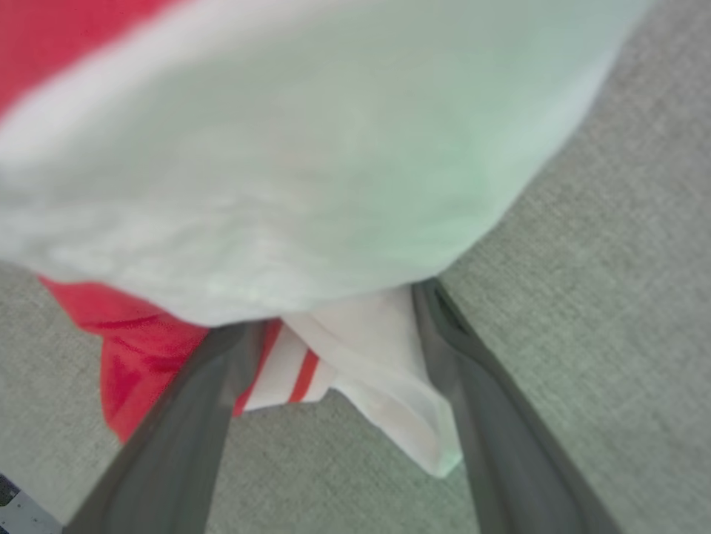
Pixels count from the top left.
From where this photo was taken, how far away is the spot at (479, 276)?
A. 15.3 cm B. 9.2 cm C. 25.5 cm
B
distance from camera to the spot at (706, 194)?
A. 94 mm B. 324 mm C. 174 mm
A
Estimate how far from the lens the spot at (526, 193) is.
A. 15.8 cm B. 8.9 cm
B
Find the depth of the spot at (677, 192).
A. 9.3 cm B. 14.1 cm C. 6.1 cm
A
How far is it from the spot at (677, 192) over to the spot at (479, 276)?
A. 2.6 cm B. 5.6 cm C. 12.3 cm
B
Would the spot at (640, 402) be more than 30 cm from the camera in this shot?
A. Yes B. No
B
